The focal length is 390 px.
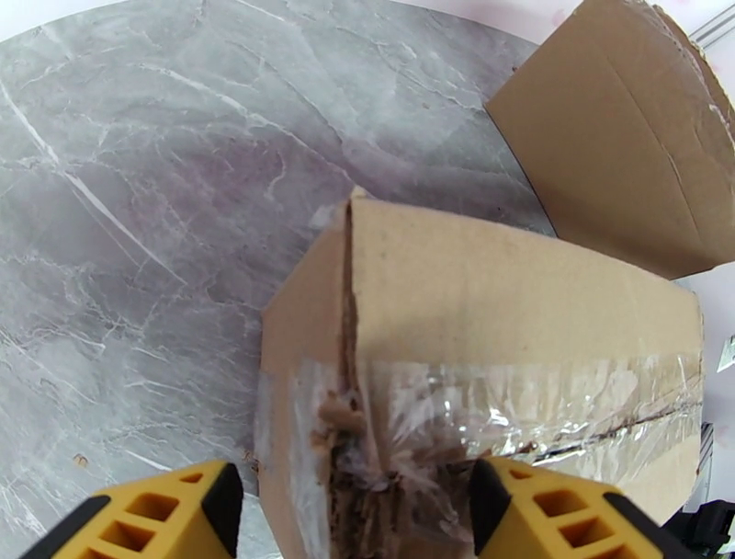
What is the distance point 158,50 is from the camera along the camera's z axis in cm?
24.9

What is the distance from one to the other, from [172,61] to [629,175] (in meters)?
0.390

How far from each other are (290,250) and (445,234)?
0.163m

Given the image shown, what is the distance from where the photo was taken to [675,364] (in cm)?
14.4

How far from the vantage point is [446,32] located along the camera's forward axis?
0.378m

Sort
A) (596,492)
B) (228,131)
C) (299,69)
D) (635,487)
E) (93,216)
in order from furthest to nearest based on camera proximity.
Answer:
(299,69) → (228,131) → (93,216) → (635,487) → (596,492)

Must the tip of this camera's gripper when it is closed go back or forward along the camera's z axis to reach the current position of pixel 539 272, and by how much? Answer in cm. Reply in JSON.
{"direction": "forward", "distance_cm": 2.7}

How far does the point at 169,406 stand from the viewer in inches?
8.07

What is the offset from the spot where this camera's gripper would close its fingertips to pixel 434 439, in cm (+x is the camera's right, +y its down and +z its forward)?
(1.7, -1.0, 0.0)

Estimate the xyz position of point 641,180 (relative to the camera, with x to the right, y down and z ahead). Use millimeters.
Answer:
(227, -86, 234)

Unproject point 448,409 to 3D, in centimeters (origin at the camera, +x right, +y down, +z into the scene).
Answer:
(2.3, 3.1, 9.4)

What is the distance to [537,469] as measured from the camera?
77 millimetres

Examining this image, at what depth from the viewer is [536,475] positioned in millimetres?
74

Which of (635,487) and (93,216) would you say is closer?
(635,487)

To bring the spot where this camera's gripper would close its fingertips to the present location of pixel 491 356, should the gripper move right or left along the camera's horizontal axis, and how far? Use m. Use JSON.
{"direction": "right", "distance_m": 0.035}

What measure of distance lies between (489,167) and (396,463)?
31.8cm

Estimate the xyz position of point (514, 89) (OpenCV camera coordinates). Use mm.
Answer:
(153, -193, 316)

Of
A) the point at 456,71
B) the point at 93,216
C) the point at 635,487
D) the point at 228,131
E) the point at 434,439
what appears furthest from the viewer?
the point at 456,71

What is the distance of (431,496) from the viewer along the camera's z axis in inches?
3.40

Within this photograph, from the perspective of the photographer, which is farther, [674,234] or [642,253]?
[642,253]

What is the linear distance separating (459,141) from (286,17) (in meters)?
0.211

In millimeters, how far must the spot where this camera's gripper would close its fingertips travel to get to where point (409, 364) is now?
31

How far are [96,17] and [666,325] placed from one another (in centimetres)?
51.5

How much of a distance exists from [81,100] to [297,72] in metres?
0.189

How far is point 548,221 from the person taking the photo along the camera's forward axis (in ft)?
1.161

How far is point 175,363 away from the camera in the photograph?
213 mm

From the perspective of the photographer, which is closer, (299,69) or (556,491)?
(556,491)
